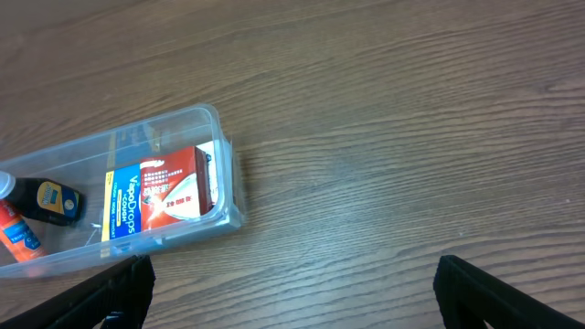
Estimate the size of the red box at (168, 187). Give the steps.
True span ≈ 7.6 cm
Edges: (141, 194), (208, 179)
Span in pixels = √((208 - 141)² + (194 - 179)²) = 69 px
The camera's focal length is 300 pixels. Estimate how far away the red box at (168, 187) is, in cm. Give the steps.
Depth = focal length × true span / span in pixels = 300 × 7.6 / 69 = 33.0 cm
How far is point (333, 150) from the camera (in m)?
0.39
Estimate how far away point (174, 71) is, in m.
0.49
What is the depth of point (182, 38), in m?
0.52
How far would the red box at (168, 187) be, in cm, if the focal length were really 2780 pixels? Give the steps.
Depth = focal length × true span / span in pixels = 2780 × 7.6 / 69 = 306.2 cm
